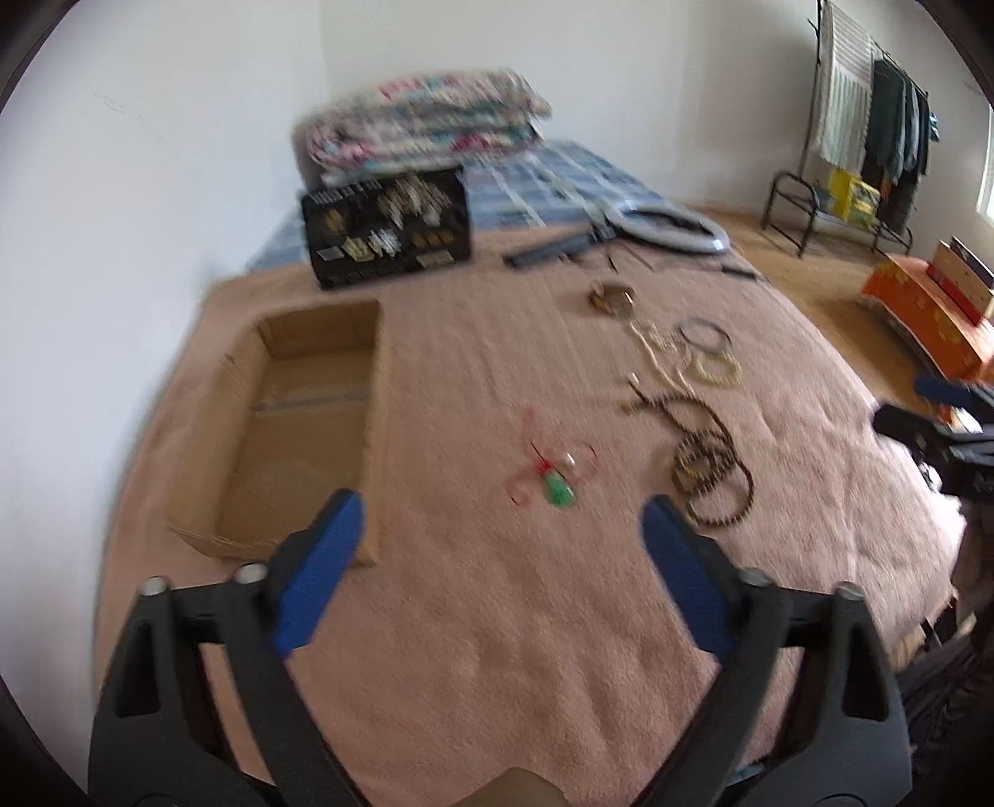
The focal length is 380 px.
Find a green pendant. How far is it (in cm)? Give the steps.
Location: (560, 494)
Edges: (546, 474), (568, 506)
Span in the image = sqrt((568 - 546)^2 + (506 - 474)^2) = 39 px
Actual span ≈ 3.1 cm
Distance = focal length * actual span / span in the image = 380 * 3.1 / 39 = 30.2 cm
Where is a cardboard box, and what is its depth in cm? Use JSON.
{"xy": [284, 427], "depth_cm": 33.3}
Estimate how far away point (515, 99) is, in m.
0.878
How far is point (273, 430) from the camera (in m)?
0.330
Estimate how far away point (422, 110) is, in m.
0.885
